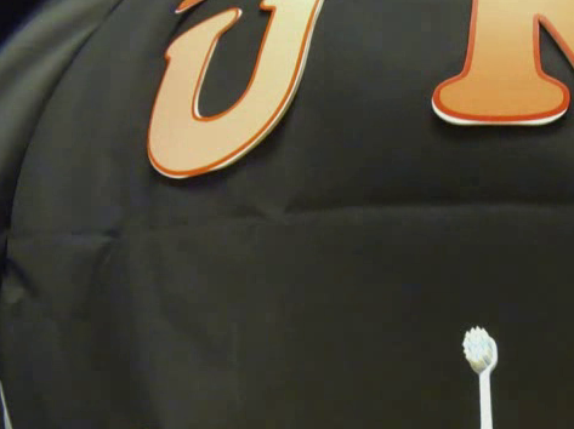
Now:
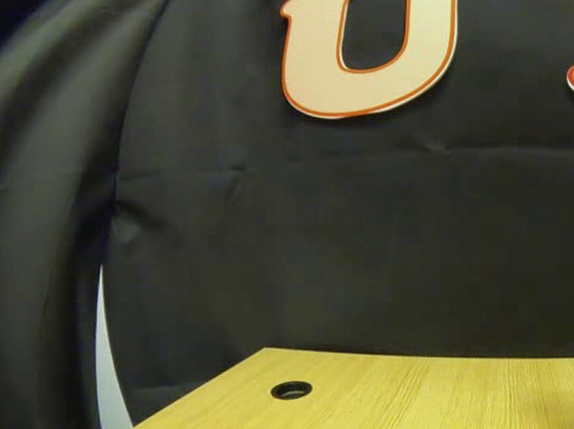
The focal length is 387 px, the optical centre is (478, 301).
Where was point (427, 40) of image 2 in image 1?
[273, 74]
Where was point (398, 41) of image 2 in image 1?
[247, 79]
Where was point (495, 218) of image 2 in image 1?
[342, 303]
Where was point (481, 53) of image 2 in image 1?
[334, 83]
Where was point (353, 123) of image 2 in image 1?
[198, 182]
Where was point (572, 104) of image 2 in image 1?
[442, 139]
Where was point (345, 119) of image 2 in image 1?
[190, 178]
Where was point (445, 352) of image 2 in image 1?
out of view
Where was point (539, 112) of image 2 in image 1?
[399, 154]
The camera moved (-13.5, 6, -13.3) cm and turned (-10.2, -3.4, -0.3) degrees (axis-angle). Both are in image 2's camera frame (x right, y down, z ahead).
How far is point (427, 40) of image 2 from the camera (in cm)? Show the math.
Same point in image 1: (273, 74)
Lens distortion: too large to triangulate
Depth by eye ≈ 40.8 cm
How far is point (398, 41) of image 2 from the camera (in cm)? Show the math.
Same point in image 1: (247, 79)
Lens distortion: too large to triangulate
Depth by eye ≈ 41.2 cm
